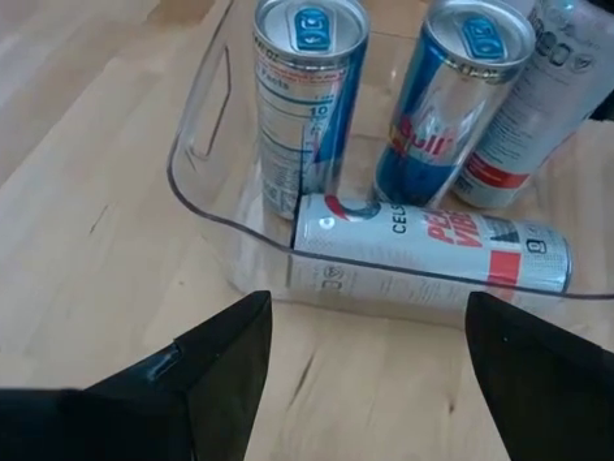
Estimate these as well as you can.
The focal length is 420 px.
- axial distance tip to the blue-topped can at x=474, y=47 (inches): 5.2
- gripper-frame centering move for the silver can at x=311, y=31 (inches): 0.5 to the left, 3.1 up
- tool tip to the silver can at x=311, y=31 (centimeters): 13.9
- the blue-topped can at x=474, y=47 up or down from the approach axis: up
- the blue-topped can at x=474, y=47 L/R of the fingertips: right
